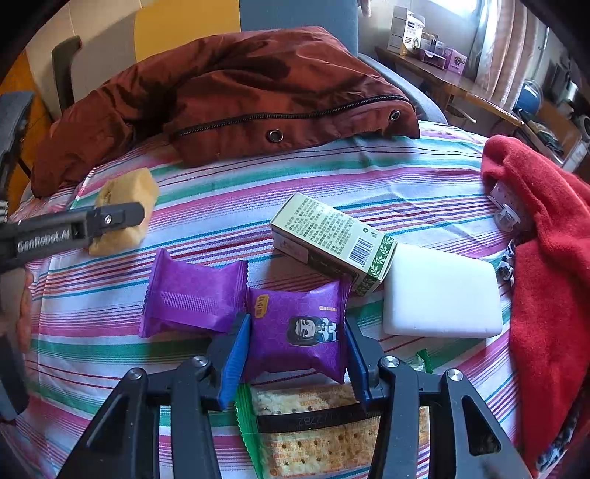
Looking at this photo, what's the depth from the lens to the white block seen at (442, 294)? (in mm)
116 mm, roughly.

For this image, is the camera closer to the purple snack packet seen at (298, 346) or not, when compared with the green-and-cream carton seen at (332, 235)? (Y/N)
Y

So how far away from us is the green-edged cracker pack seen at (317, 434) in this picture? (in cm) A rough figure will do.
It's about 8 cm away.

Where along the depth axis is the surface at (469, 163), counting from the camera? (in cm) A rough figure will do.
21 cm from the camera.

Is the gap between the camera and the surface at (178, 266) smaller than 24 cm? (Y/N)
Y

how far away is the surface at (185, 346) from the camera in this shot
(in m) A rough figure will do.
Looks like 0.12 m.

